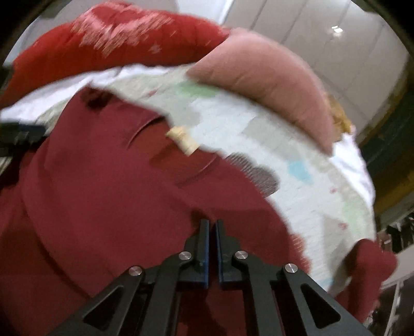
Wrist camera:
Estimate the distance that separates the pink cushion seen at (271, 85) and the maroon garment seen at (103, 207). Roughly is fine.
36 cm.
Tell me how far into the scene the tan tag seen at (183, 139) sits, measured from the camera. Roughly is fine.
18 cm.
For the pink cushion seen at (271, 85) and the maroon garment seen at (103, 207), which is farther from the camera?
The pink cushion.
